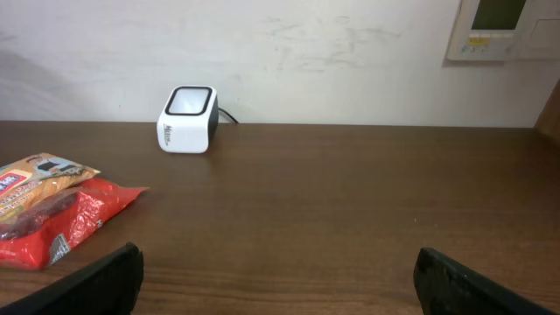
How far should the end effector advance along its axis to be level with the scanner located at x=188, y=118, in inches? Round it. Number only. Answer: 16
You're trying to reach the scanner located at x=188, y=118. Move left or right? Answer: left
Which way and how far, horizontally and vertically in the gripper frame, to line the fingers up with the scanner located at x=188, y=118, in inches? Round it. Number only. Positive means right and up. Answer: (-6, -3)
